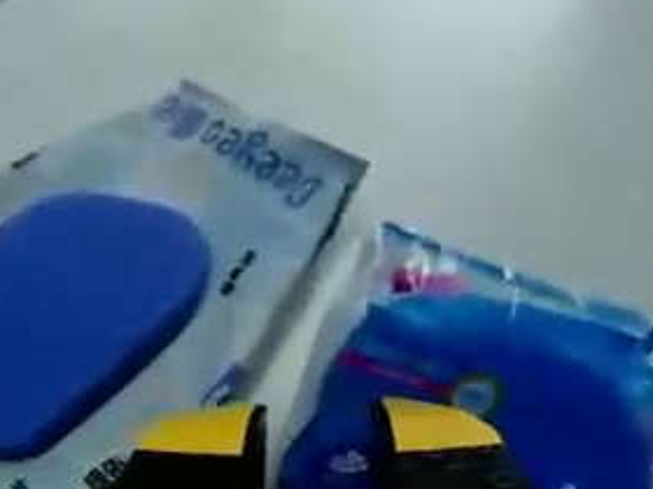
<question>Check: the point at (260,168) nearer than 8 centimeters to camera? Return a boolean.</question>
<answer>False</answer>
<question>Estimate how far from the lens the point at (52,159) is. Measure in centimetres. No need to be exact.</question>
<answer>18</answer>
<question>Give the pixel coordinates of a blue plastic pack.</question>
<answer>(523,390)</answer>
